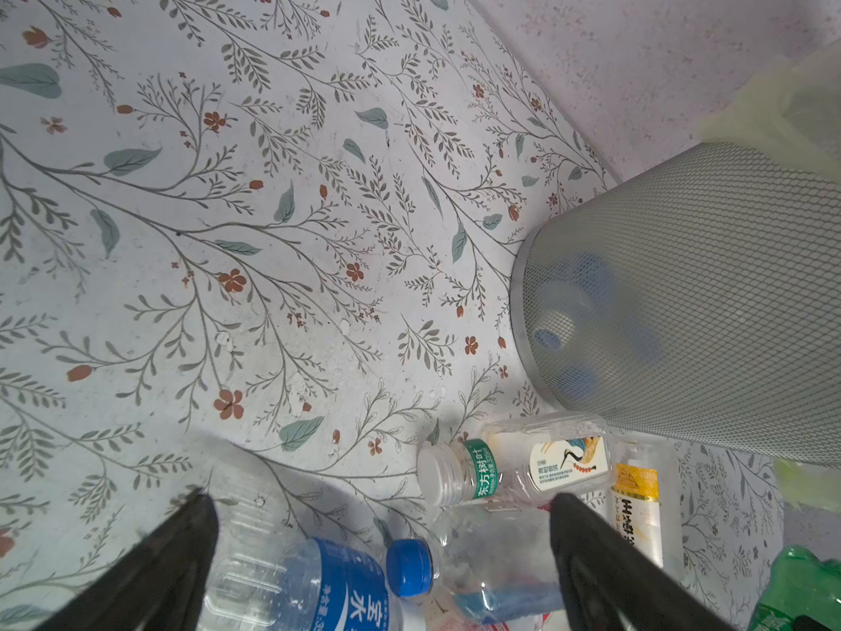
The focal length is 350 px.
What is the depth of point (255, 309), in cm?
24.2
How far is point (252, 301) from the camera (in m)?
0.24
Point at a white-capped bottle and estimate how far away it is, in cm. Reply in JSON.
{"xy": [534, 458], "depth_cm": 26.6}
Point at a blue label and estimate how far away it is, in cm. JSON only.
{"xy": [352, 608], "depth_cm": 18.7}
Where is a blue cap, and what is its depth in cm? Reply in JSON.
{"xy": [408, 555], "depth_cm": 23.4}
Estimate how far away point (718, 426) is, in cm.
24.4
